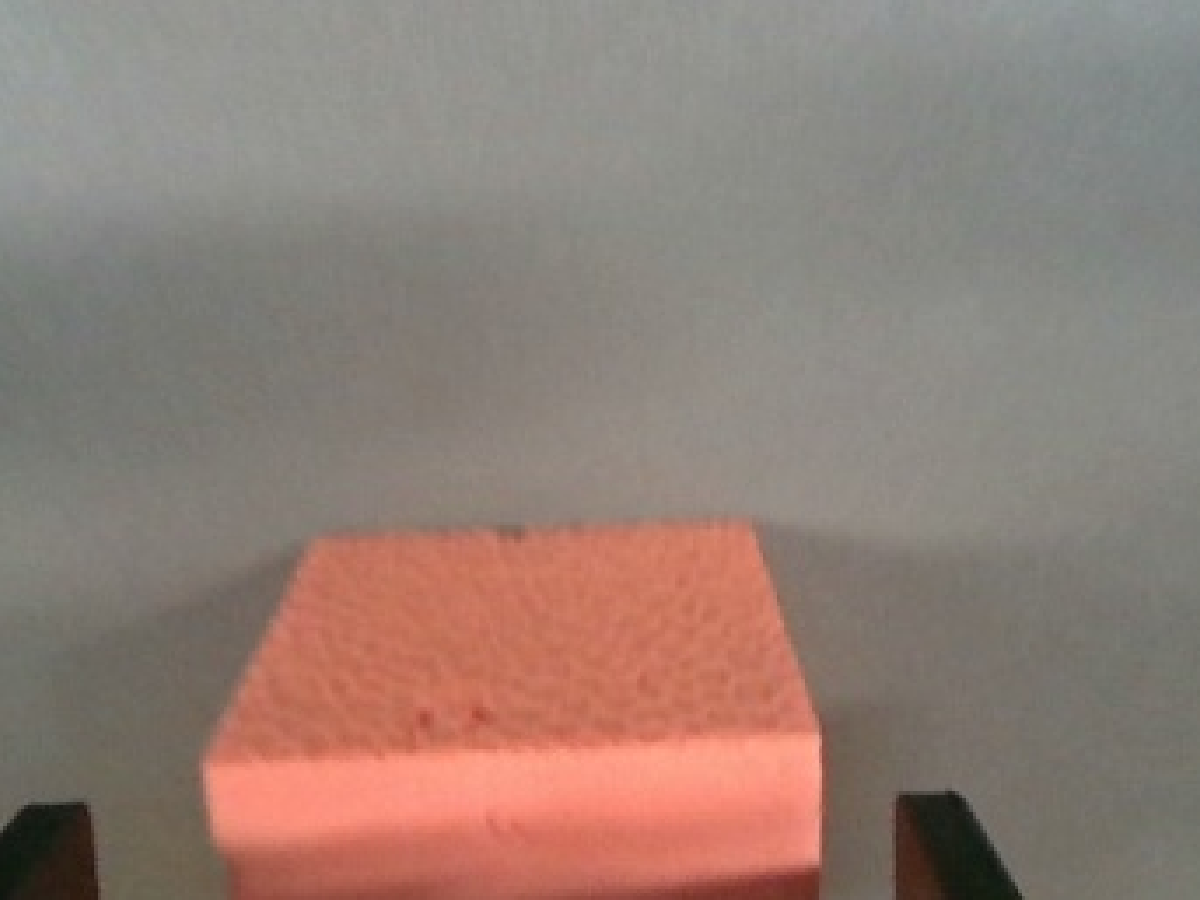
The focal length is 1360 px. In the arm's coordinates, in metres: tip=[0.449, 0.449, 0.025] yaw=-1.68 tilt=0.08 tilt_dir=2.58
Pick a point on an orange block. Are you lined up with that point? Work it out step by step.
Orange block: at (516, 842)
Going straight down, the gripper lands at: (500, 814)
Gap right in the picture ≈ 0.005 m
Gap up in the picture ≈ 0.018 m, after correcting for the viewing angle (in raw pixels, the point is below the landing spot)
Picture right, in the arm's axes = (cos(yaw), sin(yaw)) = (cos(-1.68), sin(-1.68)) = (-0.109, -0.994)
Picture up, in the arm's axes = (-sin(yaw), cos(yaw)) = (0.994, -0.109)
Move = gap right × picture right + gap up × picture up = 0.005 × (-0.109, -0.994) + 0.018 × (0.994, -0.109) = (0.017, -0.007) m
New position = tip + move = (0.449, 0.449) + (0.017, -0.007) = (0.466, 0.442) m
Length of the move = √(0.017² + (-0.007)²) = 0.018 m
Lined up (within 0.02 m)? 0.018 < 0.02, so yes
